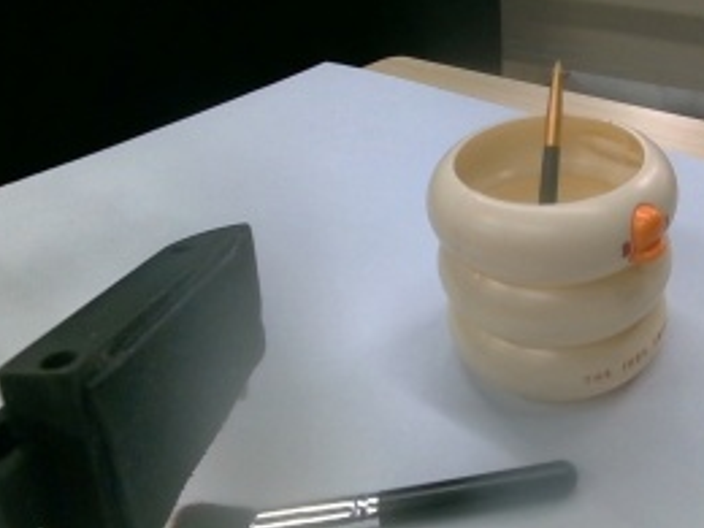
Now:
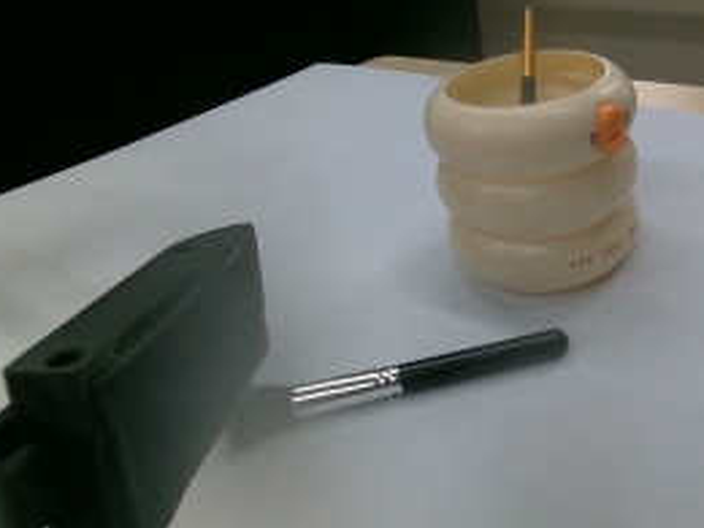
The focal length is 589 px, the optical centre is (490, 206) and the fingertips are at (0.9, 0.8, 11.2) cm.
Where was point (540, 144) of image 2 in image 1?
[561, 249]
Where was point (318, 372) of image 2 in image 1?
[285, 490]
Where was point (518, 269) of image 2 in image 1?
[525, 374]
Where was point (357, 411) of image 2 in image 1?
out of view
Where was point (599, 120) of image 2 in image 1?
[635, 227]
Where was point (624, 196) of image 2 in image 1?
[653, 301]
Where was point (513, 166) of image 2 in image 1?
[527, 270]
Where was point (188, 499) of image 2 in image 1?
out of view
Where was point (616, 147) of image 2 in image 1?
[651, 258]
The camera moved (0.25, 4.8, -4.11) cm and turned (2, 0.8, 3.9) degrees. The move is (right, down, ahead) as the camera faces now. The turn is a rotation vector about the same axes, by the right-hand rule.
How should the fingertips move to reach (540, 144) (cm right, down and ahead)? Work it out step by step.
In image 1: (561, 249)
Lens distortion: small
Corrected for the turn = (561, 249) rotated by (-2, -0.8, -3.9) degrees = (556, 265)
Parallax in y = 265 - 144 = 121 px
Pixels from centre = 265 - 206 = 59 px
Depth = (focal length × move down - pixels from centre × move ahead) / parallax = (589 × 4.8 - 59 × (-4.11)) / 121 = (2827.2 - (-242.49)) / 121 = 3069.69 / 121 = 25.4 cm
Right of the camera = (x - centre x) × depth / focal length = (540 - 490) × 25.4 / 589 = 2.2 cm
Down from the camera = (y - centre y) × depth / focal length = (144 - 206) × 25.4 / 589 = -2.7 cm
From the fingertips = (right, down, depth) - fingertips = (2.2, -2.7, 25.4) - (0.9, 0.8, 11.2) = (1.3, -3.5, 14.2) cm
Between the fingers? no
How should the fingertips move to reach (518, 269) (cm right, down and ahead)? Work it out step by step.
In image 1: (525, 374)
Lens distortion: small
Corrected for the turn = (525, 374) rotated by (-2, -0.8, -3.9) degrees = (529, 394)
Parallax in y = 394 - 269 = 125 px
Pixels from centre = 394 - 206 = 188 px
Depth = (focal length × move down - pixels from centre × move ahead) / parallax = (589 × 4.8 - 188 × (-4.11)) / 125 = (2827.2 - (-772.68)) / 125 = 3599.88 / 125 = 28.8 cm
Right of the camera = (x - centre x) × depth / focal length = (518 - 490) × 28.8 / 589 = 1.4 cm
Down from the camera = (y - centre y) × depth / focal length = (269 - 206) × 28.8 / 589 = 3.1 cm
From the fingertips = (right, down, depth) - fingertips = (1.4, 3.1, 28.8) - (0.9, 0.8, 11.2) = (0.5, 2.3, 17.6) cm
Between the fingers? no
